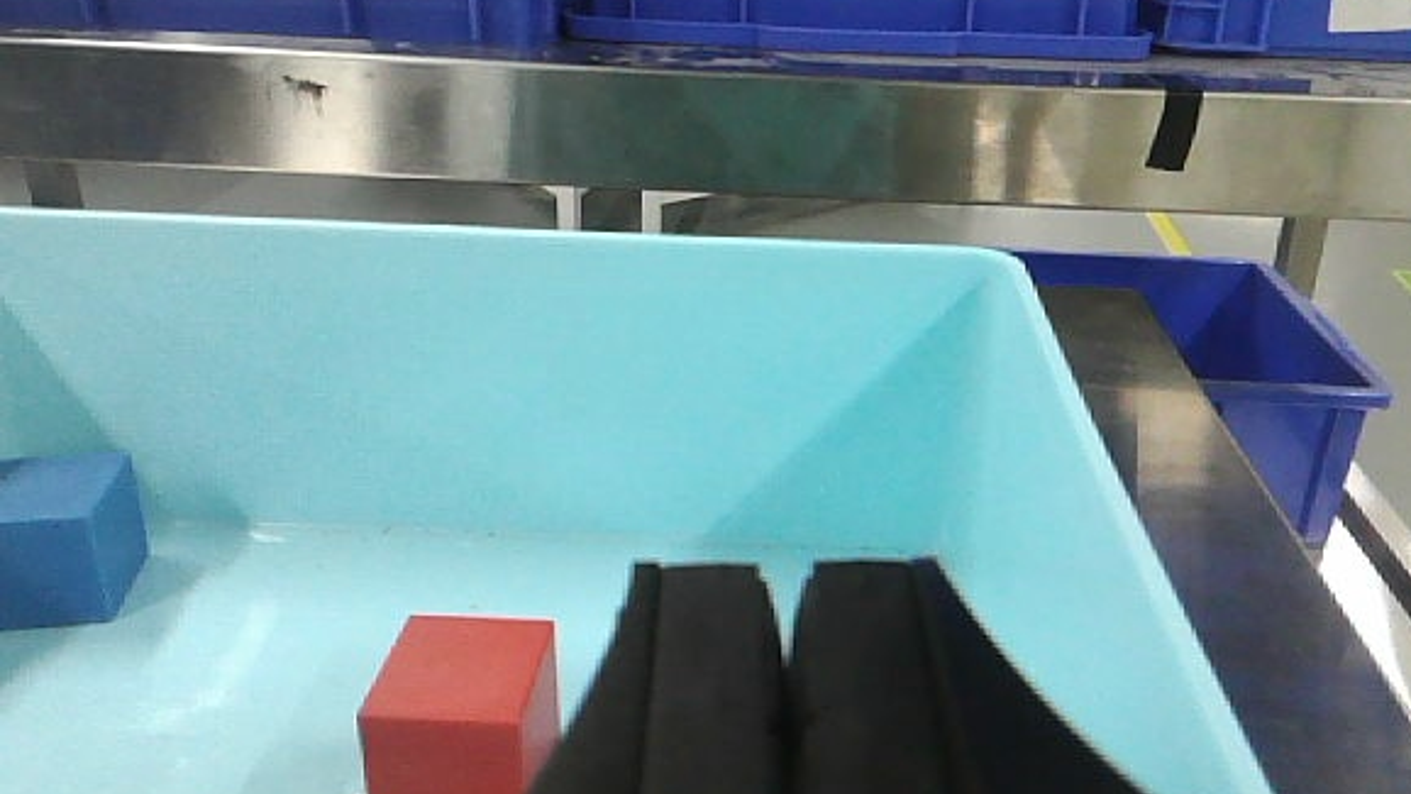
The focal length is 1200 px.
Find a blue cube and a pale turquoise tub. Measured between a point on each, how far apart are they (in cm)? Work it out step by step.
Blue cube: pixel (62, 541), depth: about 32.1 cm
Pale turquoise tub: pixel (611, 379), depth: about 36.1 cm
Difference in the image plane: about 14.5 cm
Depth difference = 36.1 - 32.1 = 4.0 cm
Total distance = sqrt(difference in the image plane^2 + depth difference^2) = sqrt(14.5^2 + 4.0^2) = 15.0 cm
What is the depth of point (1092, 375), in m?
0.512
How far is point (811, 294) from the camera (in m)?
0.353
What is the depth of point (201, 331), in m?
0.358
